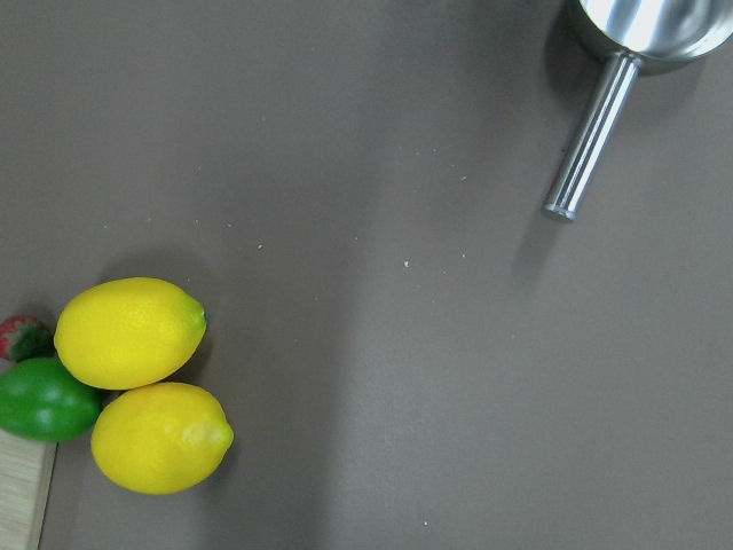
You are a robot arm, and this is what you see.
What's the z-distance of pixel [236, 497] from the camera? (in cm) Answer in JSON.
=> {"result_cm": 36.4}
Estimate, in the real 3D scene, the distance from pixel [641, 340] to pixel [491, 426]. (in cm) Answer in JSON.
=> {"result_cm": 11.0}
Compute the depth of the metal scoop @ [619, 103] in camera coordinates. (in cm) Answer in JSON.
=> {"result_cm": 28.3}
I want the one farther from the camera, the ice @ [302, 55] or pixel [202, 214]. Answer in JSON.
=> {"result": null}
